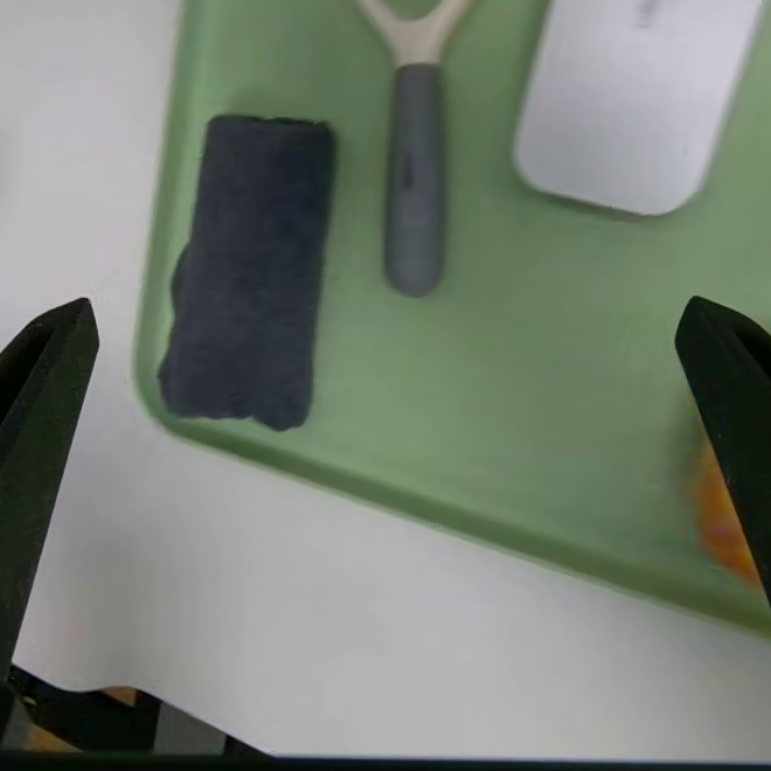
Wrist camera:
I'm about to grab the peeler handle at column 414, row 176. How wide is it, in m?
0.022 meters
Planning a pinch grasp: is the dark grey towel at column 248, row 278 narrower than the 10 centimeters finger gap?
yes
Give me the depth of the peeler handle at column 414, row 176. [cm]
28.1 centimeters
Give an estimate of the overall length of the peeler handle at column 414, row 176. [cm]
8.6 centimeters
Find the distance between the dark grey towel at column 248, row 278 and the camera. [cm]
28.5 centimeters
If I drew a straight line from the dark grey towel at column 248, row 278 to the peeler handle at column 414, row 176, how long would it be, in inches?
2.8 inches
